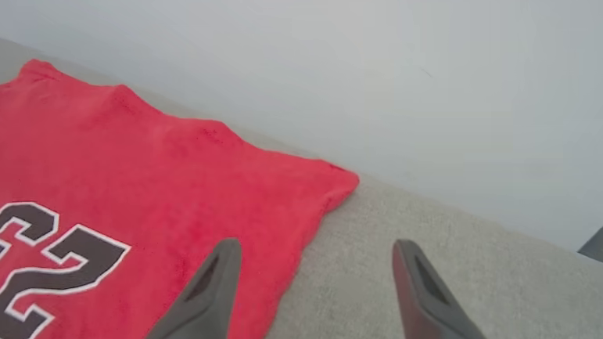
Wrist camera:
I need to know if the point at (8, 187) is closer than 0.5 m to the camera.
Yes.
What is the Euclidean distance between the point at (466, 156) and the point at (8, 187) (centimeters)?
44.5 cm.
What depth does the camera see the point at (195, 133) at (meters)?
0.340 m.
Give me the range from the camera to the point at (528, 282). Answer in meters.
0.270 m.
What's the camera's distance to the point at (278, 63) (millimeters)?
491 mm.
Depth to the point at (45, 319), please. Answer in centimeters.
21.0 cm.
